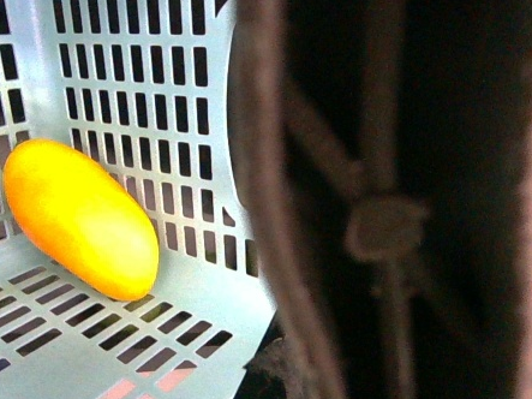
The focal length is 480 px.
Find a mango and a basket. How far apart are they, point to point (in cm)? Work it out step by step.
Mango: at (81, 219), depth ~ 27.3 cm
Basket: at (132, 47), depth ~ 28.0 cm
Difference in the image plane ~ 10.4 cm
Depth difference = 28.0 - 27.3 = 0.7 cm
Distance = sqrt(difference in the image plane**2 + depth difference**2) = sqrt(10.4**2 + 0.7**2) = 10.4 cm
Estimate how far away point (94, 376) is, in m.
0.245
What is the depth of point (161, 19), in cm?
25.4
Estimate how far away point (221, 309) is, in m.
0.299
